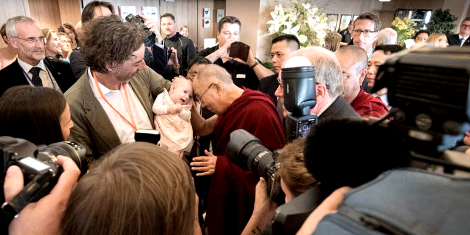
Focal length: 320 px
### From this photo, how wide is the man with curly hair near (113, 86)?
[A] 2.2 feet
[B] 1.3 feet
B

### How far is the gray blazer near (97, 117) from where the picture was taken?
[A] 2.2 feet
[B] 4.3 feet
B

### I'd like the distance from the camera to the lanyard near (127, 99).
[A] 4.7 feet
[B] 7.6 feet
A

